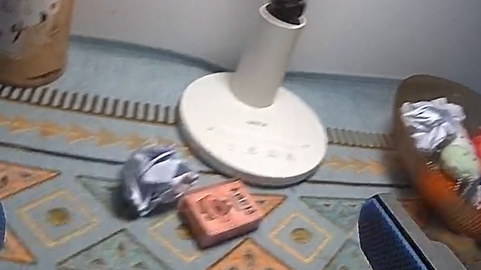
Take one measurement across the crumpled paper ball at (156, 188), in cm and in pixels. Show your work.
True size: about 4.9 cm
Opposite edges: (127, 160), (173, 204)
Apparent size = sqrt((173 - 127)^2 + (204 - 160)^2) = 64 px
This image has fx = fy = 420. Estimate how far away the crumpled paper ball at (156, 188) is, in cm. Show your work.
Distance = focal length * true size / apparent size = 420 * 4.9 / 64 = 32.2 cm
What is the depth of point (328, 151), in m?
0.434
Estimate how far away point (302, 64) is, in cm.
51.9
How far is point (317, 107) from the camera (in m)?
0.499
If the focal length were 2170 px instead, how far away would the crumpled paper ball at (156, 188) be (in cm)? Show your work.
Distance = focal length * true size / apparent size = 2170 * 4.9 / 64 = 166.1 cm
